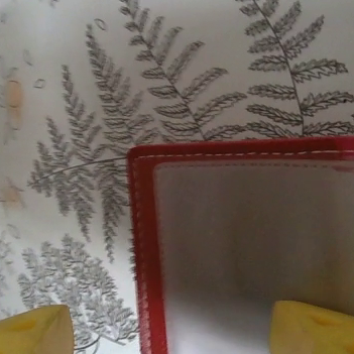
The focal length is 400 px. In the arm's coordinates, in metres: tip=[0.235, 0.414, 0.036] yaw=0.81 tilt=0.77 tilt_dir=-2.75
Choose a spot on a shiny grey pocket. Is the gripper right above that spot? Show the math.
Shiny grey pocket: at (277, 232)
Where the gripper would land: (213, 297)
Error right in the picture ≈ 0.018 m
Error up in the picture ≈ 0.021 m
Picture right, in the arm's axes = (cos(yaw), sin(yaw)) = (cos(0.81), sin(0.81)) = (0.689, 0.724)
Picture up, in the arm's axes = (-sin(yaw), cos(yaw)) = (-0.724, 0.689)
Move = error right × picture right + error up × picture up = 0.018 × (0.689, 0.724) + 0.021 × (-0.724, 0.689) = (-0.003, 0.028) m
New position = tip + move = (0.235, 0.414) + (-0.003, 0.028) = (0.232, 0.442) m
Length of the move = √((-0.003)² + 0.028²) = 0.028 m
Lined up (within 0.02 m)? 0.028 ≥ 0.02, so no
